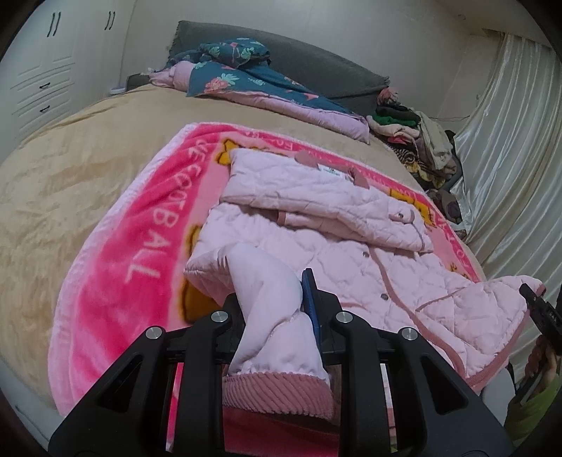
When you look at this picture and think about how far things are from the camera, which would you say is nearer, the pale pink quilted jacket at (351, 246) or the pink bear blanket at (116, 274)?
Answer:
pink bear blanket
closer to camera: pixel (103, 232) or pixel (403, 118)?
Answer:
pixel (103, 232)
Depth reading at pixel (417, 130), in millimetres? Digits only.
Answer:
1532
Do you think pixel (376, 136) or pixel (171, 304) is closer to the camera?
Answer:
pixel (171, 304)
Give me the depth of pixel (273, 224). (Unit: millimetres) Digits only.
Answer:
354
